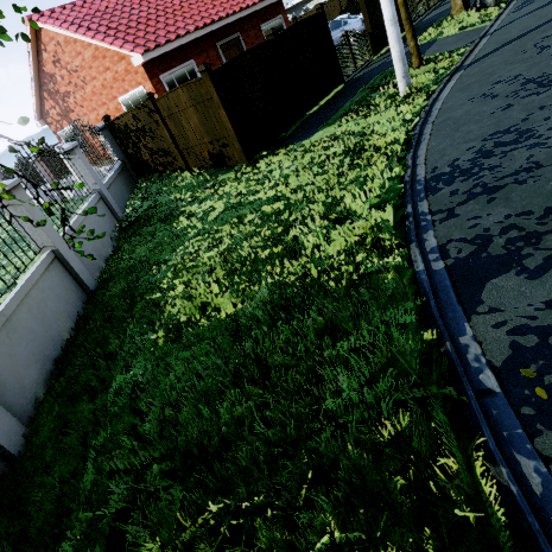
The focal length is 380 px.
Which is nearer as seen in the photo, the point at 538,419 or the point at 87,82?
the point at 538,419

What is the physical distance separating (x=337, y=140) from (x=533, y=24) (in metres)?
6.79

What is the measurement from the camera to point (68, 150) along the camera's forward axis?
31.0ft

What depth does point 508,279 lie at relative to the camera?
384 cm

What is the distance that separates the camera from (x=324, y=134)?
33.1 ft

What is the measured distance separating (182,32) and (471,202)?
13.8m

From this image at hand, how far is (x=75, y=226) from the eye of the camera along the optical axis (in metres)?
8.14

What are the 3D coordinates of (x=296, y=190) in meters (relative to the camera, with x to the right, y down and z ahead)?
(0.38, -1.74, 7.71)

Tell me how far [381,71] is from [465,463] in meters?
13.5

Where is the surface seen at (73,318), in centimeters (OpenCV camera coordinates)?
(-373, 78, 673)

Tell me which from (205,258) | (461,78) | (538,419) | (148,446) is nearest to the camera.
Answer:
(538,419)

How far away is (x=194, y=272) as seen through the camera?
6441 mm

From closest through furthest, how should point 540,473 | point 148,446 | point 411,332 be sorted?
point 540,473
point 148,446
point 411,332

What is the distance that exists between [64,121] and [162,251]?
619 inches

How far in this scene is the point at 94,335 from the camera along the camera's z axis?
603cm

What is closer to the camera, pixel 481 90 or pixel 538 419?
pixel 538 419

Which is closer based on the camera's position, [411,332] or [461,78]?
[411,332]

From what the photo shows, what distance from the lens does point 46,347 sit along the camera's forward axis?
19.0 feet

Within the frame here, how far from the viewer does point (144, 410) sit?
4.11m

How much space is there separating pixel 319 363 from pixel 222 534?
66.3 inches

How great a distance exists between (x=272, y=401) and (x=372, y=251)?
2444mm

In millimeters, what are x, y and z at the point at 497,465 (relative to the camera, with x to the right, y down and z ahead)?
(1424, 1226, 2575)

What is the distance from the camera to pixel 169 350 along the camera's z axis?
15.6 ft
